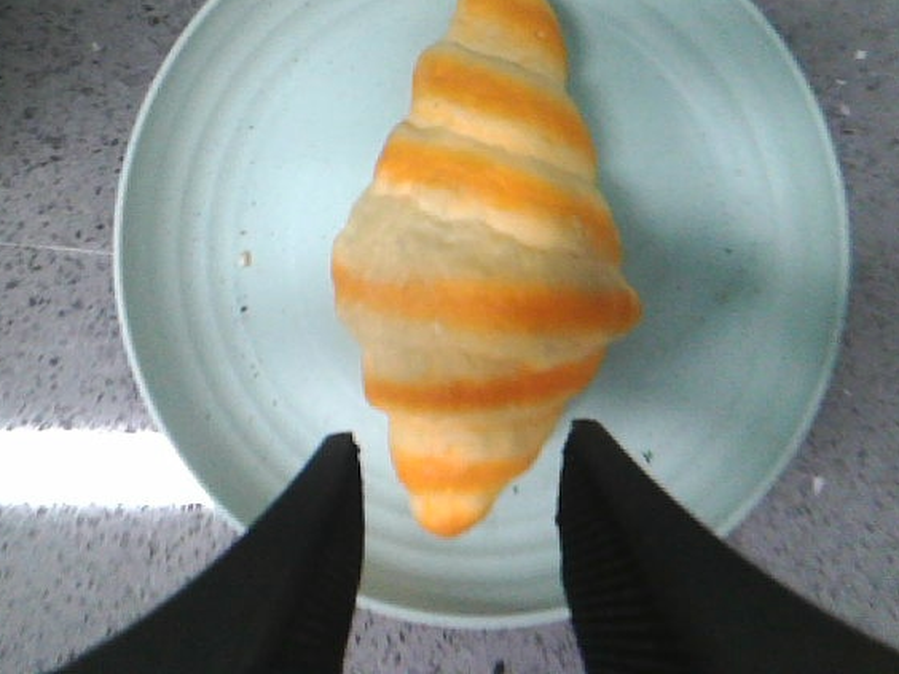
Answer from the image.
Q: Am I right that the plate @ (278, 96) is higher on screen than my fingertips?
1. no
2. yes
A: 2. yes
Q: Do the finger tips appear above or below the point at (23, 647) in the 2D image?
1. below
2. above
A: 2. above
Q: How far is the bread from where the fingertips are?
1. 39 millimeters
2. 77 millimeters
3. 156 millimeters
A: 2. 77 millimeters
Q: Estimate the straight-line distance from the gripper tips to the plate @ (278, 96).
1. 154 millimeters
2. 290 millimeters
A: 1. 154 millimeters
